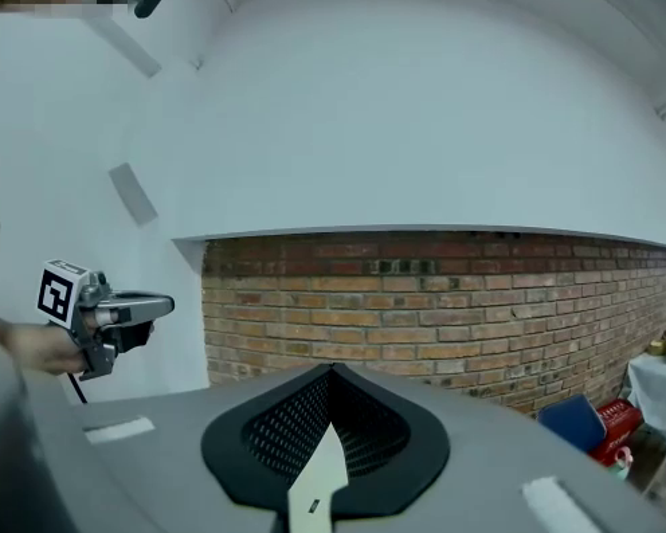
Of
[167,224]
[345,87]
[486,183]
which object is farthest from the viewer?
[167,224]

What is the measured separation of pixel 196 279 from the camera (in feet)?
2.479

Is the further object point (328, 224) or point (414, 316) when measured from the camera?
point (414, 316)

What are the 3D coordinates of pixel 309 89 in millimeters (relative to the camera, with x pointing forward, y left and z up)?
(577, 83, 621)

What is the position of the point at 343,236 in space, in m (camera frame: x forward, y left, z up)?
(0.694, -0.035, 0.102)

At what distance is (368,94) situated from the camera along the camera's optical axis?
547 mm

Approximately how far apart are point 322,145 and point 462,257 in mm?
586

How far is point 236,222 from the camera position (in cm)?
58.8

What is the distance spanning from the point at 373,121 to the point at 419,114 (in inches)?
5.91

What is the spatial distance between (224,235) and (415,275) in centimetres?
65.1

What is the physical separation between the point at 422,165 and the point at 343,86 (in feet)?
1.304

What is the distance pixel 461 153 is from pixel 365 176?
30.4cm

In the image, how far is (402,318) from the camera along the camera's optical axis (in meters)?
0.650

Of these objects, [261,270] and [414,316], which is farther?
[261,270]

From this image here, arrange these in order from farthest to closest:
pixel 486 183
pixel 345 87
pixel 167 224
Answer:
pixel 167 224
pixel 345 87
pixel 486 183

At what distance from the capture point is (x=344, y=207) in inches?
21.39

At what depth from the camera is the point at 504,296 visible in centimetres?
59.8

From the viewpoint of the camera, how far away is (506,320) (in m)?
0.591

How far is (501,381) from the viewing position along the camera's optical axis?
22.58 inches

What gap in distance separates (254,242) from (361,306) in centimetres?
46.4

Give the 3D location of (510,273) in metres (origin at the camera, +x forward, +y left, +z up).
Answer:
(0.598, -0.648, -0.023)

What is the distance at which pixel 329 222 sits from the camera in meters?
0.547

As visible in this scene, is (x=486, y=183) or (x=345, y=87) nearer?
(x=486, y=183)
